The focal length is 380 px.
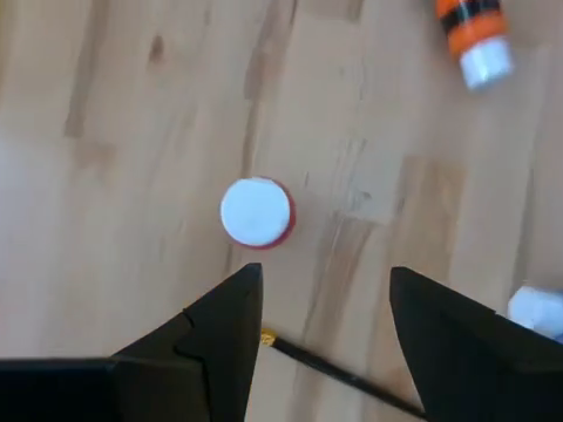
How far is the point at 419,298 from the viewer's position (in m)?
0.09

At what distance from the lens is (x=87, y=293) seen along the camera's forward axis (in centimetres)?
24.2

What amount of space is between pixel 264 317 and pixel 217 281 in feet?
0.12

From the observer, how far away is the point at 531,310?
221 millimetres

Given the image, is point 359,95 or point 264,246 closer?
point 264,246

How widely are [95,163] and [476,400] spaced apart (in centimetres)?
24.5

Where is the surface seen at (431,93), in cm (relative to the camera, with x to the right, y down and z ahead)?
(9.9, -7.8, 24.8)

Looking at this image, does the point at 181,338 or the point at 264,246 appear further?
the point at 264,246

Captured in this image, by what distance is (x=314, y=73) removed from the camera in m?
0.25

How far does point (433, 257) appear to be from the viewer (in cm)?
24.4

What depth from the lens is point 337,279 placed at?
0.798 feet

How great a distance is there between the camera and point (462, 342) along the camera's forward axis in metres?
0.07

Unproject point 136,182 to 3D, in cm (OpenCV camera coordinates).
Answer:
(-9.2, -1.8, 24.5)

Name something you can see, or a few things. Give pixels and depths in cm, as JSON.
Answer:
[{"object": "small red paint bottle", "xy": [257, 213], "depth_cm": 14.5}, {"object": "thin paintbrush", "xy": [351, 381], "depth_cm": 23.8}]

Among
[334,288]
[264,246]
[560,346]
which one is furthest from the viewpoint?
[334,288]

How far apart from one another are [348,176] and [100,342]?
0.19 m

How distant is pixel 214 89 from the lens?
24.7cm

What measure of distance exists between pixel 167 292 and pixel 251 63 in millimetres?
157
